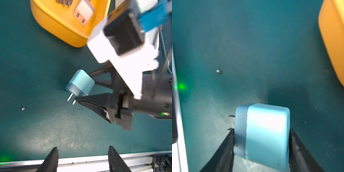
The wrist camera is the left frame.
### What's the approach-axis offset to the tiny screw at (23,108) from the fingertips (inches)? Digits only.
3.8

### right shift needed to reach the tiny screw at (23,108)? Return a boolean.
False

